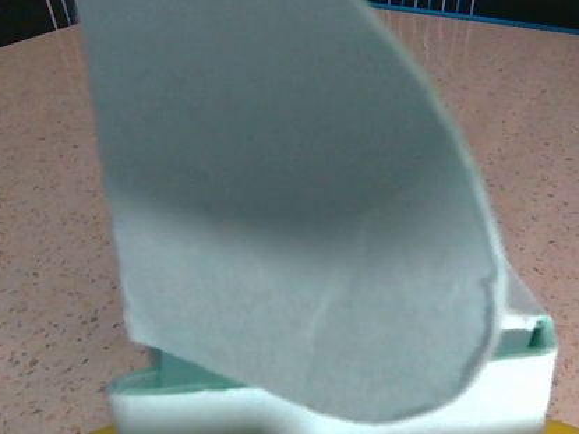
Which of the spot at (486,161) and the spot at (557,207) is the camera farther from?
the spot at (486,161)
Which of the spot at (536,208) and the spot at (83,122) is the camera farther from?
the spot at (83,122)
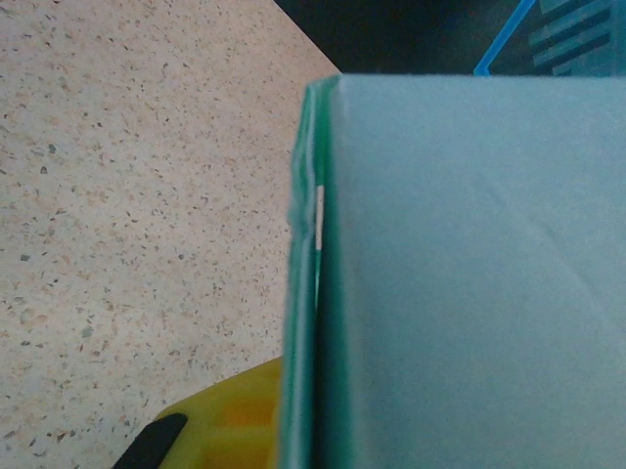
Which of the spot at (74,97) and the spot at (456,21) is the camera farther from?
the spot at (456,21)
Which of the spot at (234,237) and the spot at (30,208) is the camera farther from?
the spot at (234,237)
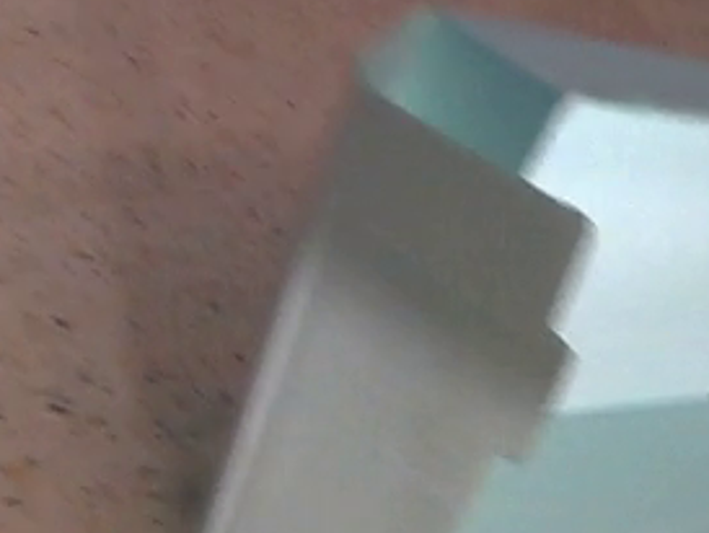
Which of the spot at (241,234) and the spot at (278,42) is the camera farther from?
the spot at (278,42)
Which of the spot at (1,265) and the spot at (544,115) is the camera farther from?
the spot at (1,265)
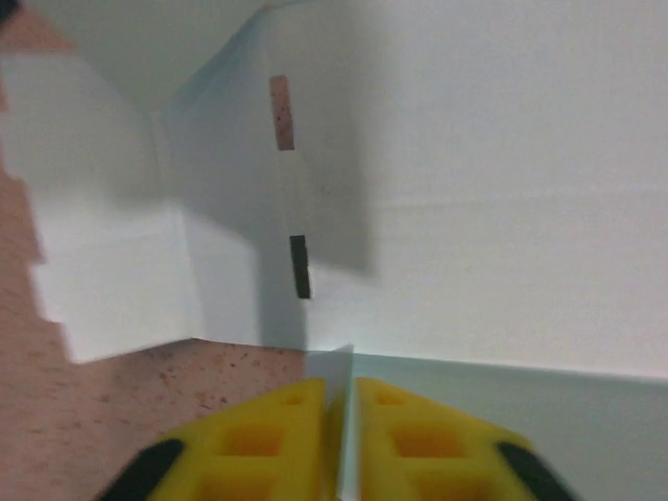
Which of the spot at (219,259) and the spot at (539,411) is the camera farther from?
the spot at (219,259)
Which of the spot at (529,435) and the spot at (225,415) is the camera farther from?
the spot at (529,435)
